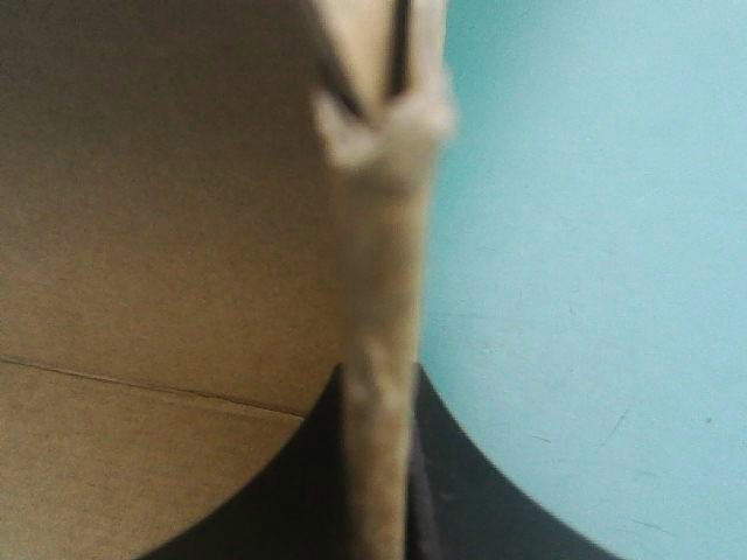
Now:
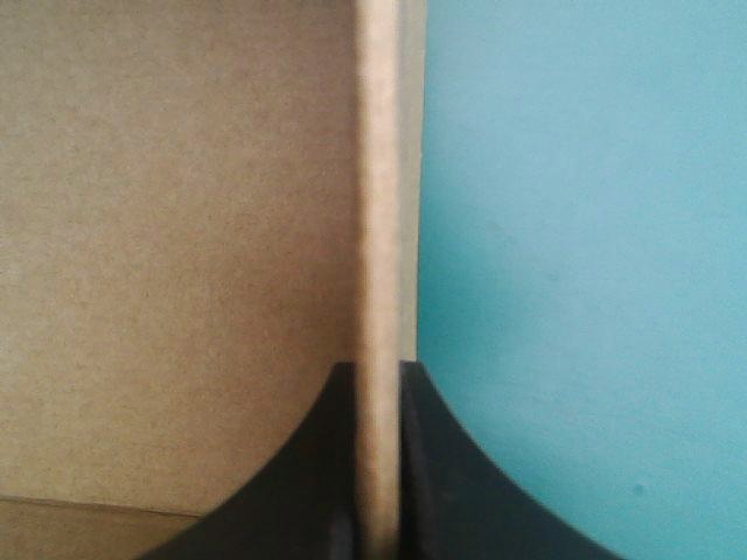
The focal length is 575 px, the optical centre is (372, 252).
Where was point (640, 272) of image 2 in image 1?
[697, 254]
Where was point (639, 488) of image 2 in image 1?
[718, 428]
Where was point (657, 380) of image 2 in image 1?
[721, 337]
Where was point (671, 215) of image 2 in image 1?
[715, 216]
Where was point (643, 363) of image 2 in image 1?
[708, 323]
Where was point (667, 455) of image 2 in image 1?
[738, 400]
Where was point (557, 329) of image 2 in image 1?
[637, 294]
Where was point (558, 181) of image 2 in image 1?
[629, 190]
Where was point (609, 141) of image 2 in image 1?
[663, 166]
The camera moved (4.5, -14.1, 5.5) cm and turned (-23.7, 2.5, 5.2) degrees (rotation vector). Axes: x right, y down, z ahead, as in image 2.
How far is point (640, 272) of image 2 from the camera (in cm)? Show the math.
In image 1: (697, 254)
Lens distortion: small
Without the rotation = (697, 254) rotated by (23.7, -2.5, -5.2) degrees = (682, -27)
Parallax in y = -27 - 272 = -299 px
Pixels from centre = -27 - 252 = -279 px
Depth = (focal length * move down - pixels from centre * move ahead) / parallax = (575 * (-14.1) - (-279) * 5.5) / (-299) = (-8107.5 - (-1534.5)) / (-299) = -6573 / (-299) = 22.0 cm
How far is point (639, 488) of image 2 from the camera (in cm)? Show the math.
In image 1: (718, 428)
Lens distortion: small
Without the rotation = (718, 428) rotated by (23.7, -2.5, -5.2) degrees = (679, 154)
Parallax in y = 154 - 488 = -334 px
Pixels from centre = 154 - 252 = -98 px
Depth = (focal length * move down - pixels from centre * move ahead) / parallax = (575 * (-14.1) - (-98) * 5.5) / (-334) = (-8107.5 - (-539)) / (-334) = -7568.5 / (-334) = 22.7 cm
